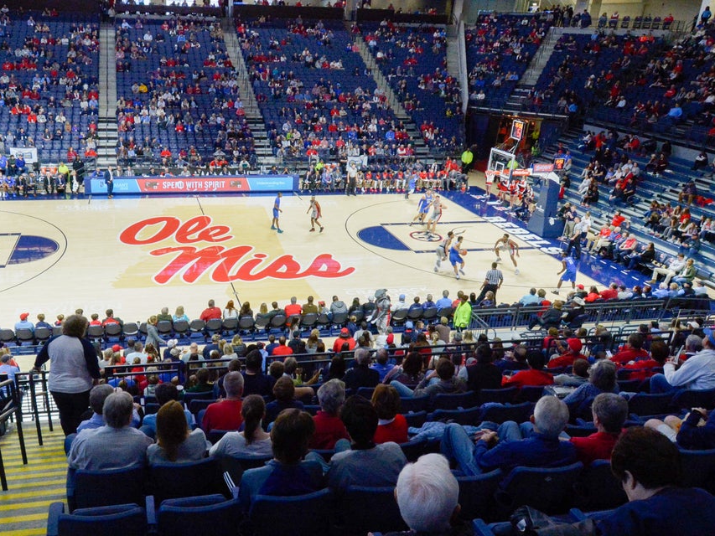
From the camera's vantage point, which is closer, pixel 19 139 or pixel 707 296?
pixel 707 296

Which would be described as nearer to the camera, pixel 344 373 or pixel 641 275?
pixel 344 373

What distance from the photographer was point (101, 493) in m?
4.08

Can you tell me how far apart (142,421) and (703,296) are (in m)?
15.5

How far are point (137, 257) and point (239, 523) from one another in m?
15.8

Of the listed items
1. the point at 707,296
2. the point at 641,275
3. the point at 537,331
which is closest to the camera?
the point at 537,331

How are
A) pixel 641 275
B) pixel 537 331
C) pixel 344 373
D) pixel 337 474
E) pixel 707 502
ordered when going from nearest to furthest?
pixel 707 502 → pixel 337 474 → pixel 344 373 → pixel 537 331 → pixel 641 275

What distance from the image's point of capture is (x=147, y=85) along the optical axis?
111 ft

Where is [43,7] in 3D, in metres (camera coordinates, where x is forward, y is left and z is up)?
(37.03, 19.95, 16.66)

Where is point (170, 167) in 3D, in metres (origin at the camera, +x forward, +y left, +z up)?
(27.82, 8.61, 4.62)

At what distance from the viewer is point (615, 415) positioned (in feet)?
15.2

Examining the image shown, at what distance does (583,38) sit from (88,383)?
130 ft

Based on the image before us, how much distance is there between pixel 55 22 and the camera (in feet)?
120

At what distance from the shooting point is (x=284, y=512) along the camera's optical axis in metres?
3.73

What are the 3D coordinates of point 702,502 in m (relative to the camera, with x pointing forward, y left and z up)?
(3.20, -1.52, -1.06)

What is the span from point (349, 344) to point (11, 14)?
120 ft

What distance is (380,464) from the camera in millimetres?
4005

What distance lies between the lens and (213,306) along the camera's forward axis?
1388 cm

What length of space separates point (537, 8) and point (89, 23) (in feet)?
98.8

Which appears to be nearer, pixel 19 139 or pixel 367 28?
pixel 19 139

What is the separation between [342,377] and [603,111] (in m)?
29.6

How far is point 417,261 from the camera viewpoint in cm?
2057

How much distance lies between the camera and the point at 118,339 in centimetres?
1298
